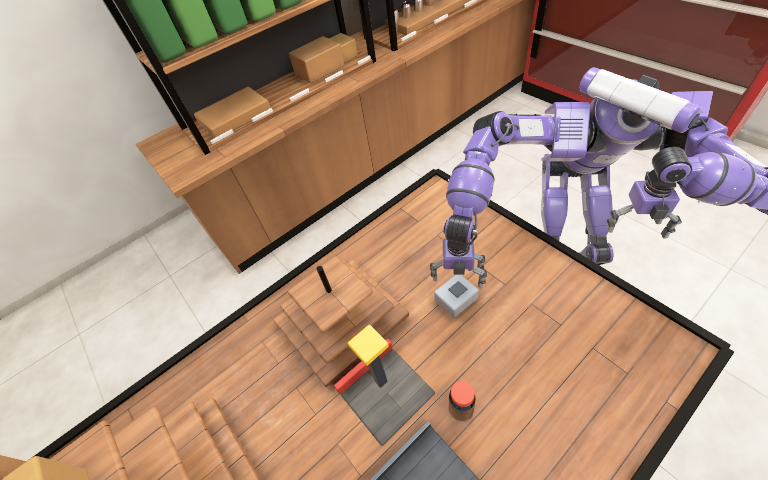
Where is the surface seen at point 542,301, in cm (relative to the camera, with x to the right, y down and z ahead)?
(53.8, 20.9, 134.6)

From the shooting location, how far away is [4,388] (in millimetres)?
2281

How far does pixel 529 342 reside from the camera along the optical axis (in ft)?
4.14

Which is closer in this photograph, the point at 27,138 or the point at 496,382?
the point at 496,382

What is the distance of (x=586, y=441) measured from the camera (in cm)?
107.2

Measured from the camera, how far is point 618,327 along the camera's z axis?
125.8 cm

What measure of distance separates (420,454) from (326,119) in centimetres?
189.9

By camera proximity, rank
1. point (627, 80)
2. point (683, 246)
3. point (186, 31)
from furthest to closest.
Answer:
point (683, 246)
point (186, 31)
point (627, 80)

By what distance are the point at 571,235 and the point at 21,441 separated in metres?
3.28

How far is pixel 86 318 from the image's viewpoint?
2523 mm

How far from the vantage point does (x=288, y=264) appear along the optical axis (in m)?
2.60

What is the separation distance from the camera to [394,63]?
2445 millimetres

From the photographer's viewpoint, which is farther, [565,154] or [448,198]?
[565,154]

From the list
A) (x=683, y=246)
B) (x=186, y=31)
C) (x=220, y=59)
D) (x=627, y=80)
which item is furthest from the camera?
(x=683, y=246)

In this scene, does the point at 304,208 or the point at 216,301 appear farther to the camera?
the point at 304,208

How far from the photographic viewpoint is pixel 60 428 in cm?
209.3

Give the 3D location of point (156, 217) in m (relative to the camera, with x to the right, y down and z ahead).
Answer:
(-1.683, -0.166, 2.935)

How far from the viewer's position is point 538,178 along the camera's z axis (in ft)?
9.25

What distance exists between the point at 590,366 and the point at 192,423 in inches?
46.32

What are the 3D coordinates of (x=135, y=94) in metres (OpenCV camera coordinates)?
(-1.516, -0.887, 2.419)

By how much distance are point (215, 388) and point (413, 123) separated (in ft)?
7.42

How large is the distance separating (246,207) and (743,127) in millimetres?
3431

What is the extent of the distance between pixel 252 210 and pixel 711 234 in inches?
108.05
